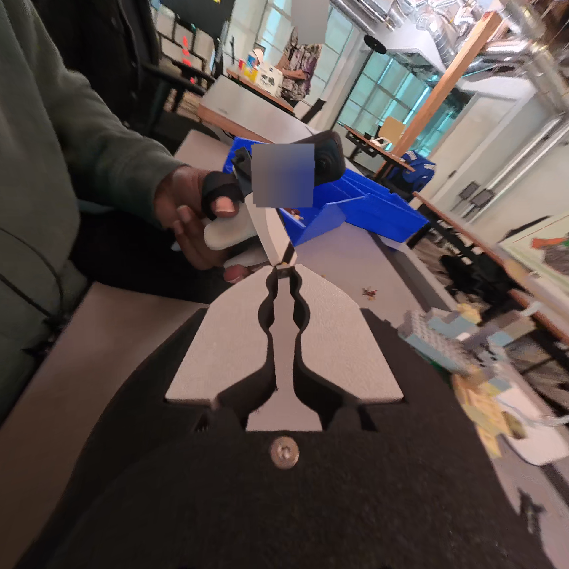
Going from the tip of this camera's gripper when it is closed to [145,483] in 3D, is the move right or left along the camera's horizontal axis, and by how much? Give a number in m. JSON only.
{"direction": "left", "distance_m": 0.026}

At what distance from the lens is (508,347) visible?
189.1cm

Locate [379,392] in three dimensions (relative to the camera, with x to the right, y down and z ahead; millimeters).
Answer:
(26, 29, 65)

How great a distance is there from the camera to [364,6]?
4791mm

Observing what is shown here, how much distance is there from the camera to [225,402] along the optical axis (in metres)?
0.06

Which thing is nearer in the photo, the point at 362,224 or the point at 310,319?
the point at 310,319

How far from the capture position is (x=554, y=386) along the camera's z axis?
2349 mm

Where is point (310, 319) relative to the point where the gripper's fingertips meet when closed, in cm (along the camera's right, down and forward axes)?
(1.0, 2.2, -5.4)

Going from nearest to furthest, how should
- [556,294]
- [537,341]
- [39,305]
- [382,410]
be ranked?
[382,410], [39,305], [556,294], [537,341]

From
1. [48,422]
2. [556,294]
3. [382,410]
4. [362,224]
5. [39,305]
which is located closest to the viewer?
[382,410]

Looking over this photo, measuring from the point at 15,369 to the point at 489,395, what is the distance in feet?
1.17

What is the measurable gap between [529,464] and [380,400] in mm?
445

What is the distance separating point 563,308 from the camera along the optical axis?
34.2 centimetres

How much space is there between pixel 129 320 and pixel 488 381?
31.9 cm

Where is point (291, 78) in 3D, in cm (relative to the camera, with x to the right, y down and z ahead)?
(9.0, -267.2, 309.5)

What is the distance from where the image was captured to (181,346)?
3.07 inches

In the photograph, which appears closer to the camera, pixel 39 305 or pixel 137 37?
pixel 39 305

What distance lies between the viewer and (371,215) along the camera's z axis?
71.1 cm

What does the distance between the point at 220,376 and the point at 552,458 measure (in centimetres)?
54.0

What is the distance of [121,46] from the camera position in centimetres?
90.1

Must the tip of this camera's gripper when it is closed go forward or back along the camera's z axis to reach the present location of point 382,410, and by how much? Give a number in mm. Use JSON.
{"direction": "back", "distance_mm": 83}

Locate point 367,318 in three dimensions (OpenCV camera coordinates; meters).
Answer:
(0.031, 0.013, 0.090)

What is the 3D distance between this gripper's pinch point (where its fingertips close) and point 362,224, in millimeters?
661

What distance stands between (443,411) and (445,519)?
25mm

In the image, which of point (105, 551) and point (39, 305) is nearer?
point (105, 551)

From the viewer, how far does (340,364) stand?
73 mm

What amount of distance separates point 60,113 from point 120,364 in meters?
0.26
